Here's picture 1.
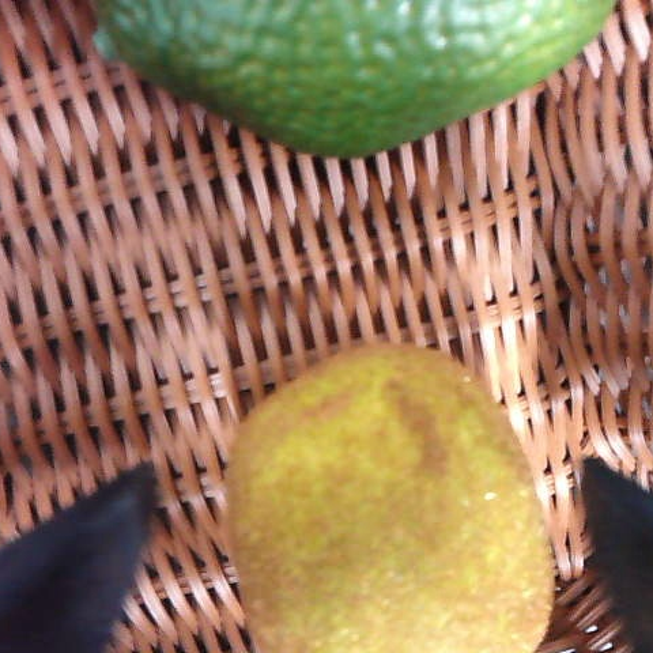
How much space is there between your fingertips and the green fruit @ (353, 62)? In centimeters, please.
7.6
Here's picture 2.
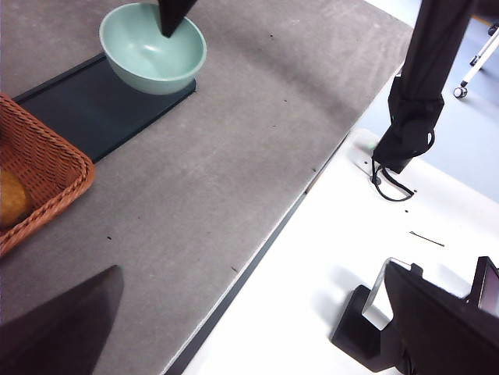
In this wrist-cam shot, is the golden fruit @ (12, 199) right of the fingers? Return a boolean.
False
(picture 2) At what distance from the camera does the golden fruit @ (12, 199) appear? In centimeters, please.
38.3
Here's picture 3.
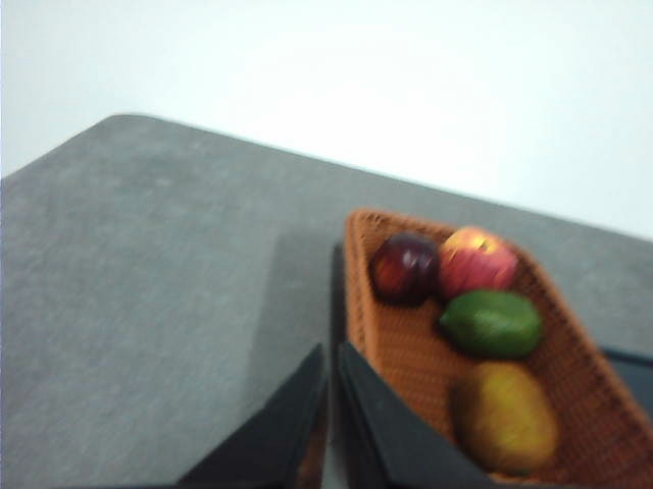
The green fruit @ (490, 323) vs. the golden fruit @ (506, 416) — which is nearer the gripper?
golden fruit
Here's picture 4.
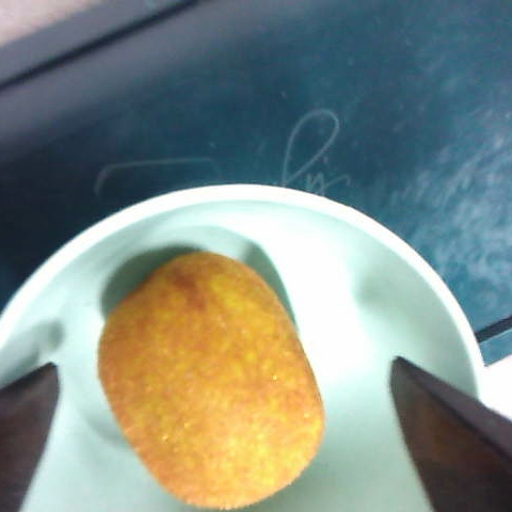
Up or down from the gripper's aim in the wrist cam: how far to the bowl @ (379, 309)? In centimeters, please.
0.2 up
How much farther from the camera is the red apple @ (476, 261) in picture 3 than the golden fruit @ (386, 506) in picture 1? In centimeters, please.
31.0
